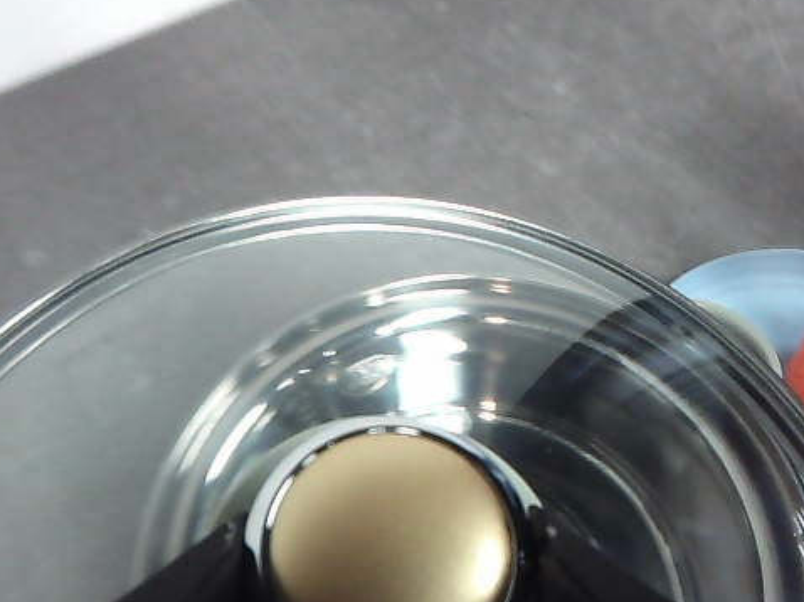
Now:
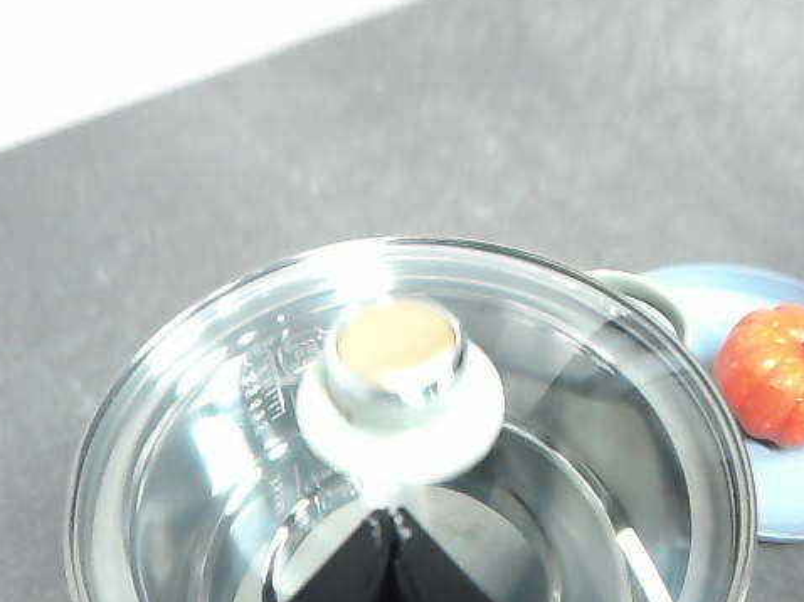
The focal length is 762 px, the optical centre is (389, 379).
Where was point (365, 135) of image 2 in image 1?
[424, 70]
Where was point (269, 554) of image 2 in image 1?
hidden
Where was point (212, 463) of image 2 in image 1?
hidden
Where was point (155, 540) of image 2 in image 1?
hidden
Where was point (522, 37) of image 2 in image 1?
out of view
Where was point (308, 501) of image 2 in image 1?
hidden
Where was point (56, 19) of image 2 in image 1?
out of view
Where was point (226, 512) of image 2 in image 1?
hidden
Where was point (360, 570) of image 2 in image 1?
on the gripper
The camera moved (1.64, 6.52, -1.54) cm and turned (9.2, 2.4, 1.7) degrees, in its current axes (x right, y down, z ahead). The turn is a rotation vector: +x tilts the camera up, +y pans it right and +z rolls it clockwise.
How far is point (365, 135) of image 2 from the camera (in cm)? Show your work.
In image 1: (424, 70)
Lens distortion: small
Without the rotation = (424, 70) rotated by (-9.2, -2.4, -1.7) degrees = (384, 205)
Disparity in y = 205 − 135 = 70 px
Pixels from centre = 205 − 379 = -174 px
Depth = (focal length × move down − pixels from centre × move ahead) / disparity = (762 × 6.52 − (-174) × (-1.54)) / 70 = (4968.24 − 267.96) / 70 = 4700.28 / 70 = 67.1 cm
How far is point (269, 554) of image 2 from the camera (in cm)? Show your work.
In image 1: hidden, so can't triangulate
Depth ≈ 37.6 cm
